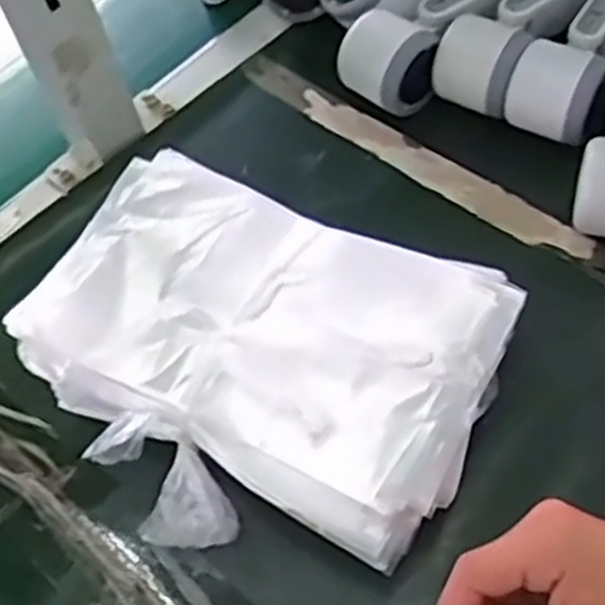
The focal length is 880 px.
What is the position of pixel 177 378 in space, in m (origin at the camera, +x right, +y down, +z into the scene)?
(-0.063, 0.038, 0.451)

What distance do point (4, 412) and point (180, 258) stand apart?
133 millimetres

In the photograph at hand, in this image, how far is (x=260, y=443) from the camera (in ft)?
1.400

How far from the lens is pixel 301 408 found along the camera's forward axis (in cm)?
42.6

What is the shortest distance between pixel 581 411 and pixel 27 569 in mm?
342

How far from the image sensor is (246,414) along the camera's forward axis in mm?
432

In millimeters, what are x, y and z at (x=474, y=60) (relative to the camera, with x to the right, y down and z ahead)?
(116, -163, 581)

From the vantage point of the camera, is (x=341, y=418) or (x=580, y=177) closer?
(x=341, y=418)

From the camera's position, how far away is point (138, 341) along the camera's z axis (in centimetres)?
45.9

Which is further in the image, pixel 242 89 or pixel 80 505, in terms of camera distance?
pixel 242 89

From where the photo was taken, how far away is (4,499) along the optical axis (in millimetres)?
484

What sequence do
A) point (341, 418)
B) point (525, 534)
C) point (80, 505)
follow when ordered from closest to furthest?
point (525, 534)
point (341, 418)
point (80, 505)

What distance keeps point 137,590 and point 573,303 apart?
0.296 meters

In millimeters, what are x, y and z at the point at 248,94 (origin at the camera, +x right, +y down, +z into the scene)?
(-39, -152, 639)

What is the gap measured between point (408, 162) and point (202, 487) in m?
0.265

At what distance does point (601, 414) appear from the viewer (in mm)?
551

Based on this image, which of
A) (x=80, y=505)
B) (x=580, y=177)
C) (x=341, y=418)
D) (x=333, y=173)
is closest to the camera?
(x=341, y=418)

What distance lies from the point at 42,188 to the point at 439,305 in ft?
0.984

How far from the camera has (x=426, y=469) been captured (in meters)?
0.423

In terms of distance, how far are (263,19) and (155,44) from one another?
212 millimetres

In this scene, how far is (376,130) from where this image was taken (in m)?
0.604

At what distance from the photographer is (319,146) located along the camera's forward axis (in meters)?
0.601

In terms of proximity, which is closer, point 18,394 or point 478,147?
point 18,394
